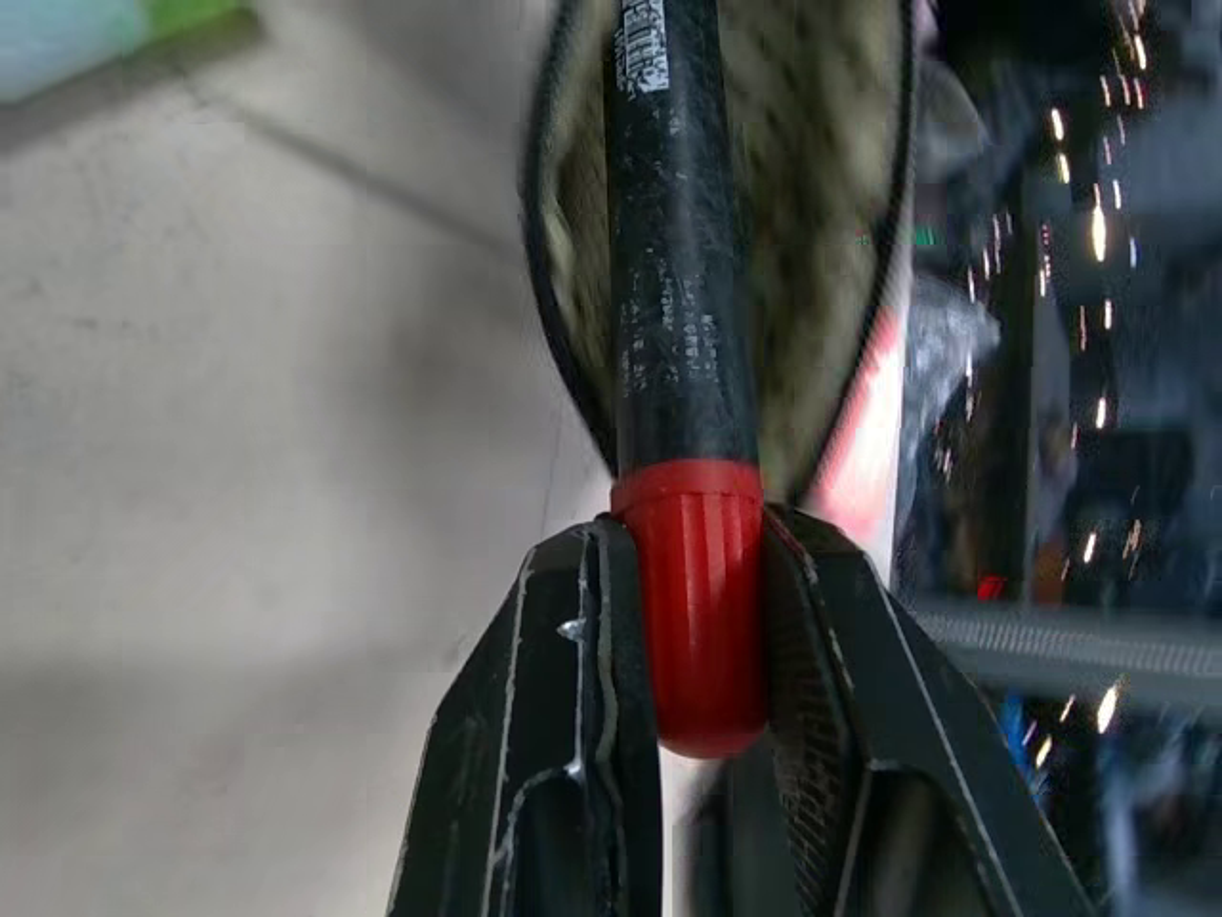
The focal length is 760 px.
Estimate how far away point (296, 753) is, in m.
0.170
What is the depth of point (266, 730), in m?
0.164
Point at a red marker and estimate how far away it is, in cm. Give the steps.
Pixel: (673, 287)
Endpoints: (617, 380), (753, 378)
Apparent size = √((753 - 617)² + (380 - 378)²) = 136 px
Physical size ≈ 1.8 cm
Depth = focal length · physical size / apparent size = 760 · 1.8 / 136 = 10.1 cm
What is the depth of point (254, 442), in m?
0.163
